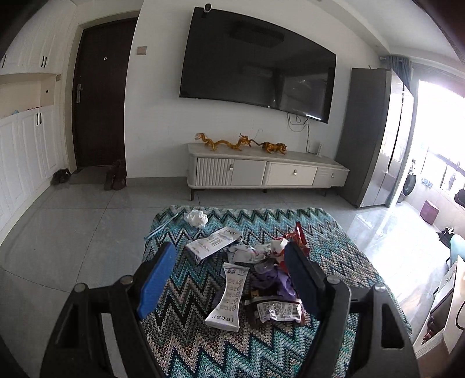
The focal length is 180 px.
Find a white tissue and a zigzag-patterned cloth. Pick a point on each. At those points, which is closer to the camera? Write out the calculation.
White tissue: at (196, 218), depth ≈ 44.5 cm
Zigzag-patterned cloth: at (188, 339), depth ≈ 20.6 cm
Depths: 20.6 < 44.5
Closer to the camera: zigzag-patterned cloth
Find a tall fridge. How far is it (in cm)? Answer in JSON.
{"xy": [372, 147], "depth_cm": 146.0}
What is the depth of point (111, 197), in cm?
130.7
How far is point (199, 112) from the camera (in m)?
1.356
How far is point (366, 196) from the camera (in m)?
1.660
